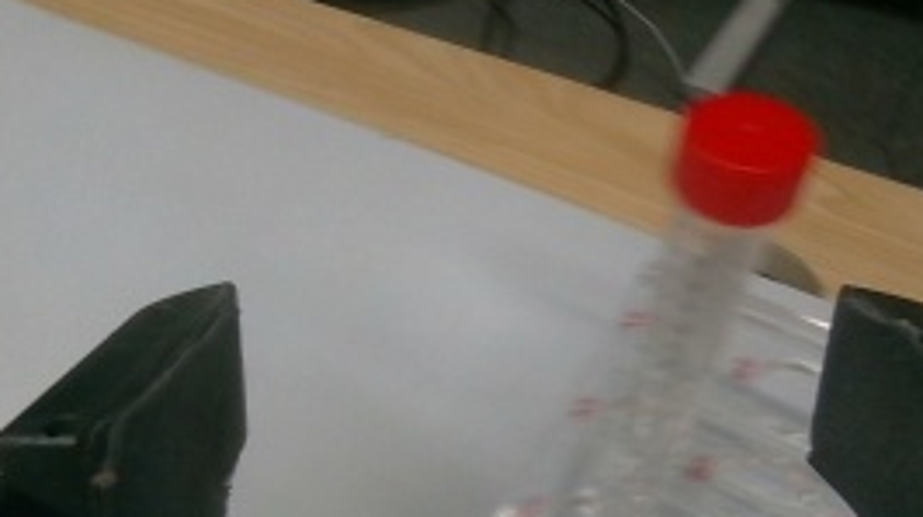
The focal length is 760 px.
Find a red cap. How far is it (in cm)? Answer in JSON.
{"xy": [747, 143], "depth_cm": 11.2}
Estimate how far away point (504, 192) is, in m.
0.29
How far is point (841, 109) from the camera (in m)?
1.32
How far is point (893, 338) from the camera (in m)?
0.08
